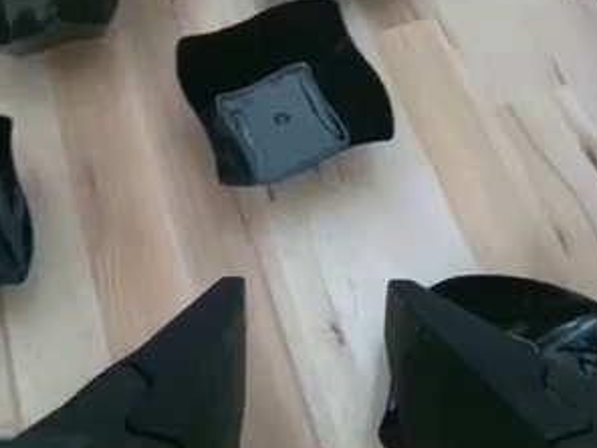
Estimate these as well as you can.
Query: Need depth of the point at [57, 305] from the camera. Give it in cm. Roughly is fine.
Result: 30 centimeters.
Query: Camera-to-point at [571, 402] range (cm)? Roughly is fine.
Result: 7 centimeters.
Query: Check whether the distance from the camera to the point at [585, 33] is below 21 centimeters. Return a boolean.
Result: False
Query: Tell me the distance between the camera and the point at [182, 174]. Give it in cm. Roughly is fine.
Result: 33 centimeters.
Query: What's the straight distance from the point at [57, 305] over to the point at [569, 424] (cm)? Roughly is fine.
Result: 28 centimeters.
Query: How much distance separates the camera from the point at [565, 67] (cm)? Roughly is fine.
Result: 36 centimeters.
Query: Not the pixel distance, the real one: how far is the point at [51, 75] from the point at [565, 67] (cm)? Roughly is fine.
Result: 28 centimeters.
Query: Compared with the point at [51, 75], is the point at [569, 424] farther from the camera? Return a boolean.
Result: False
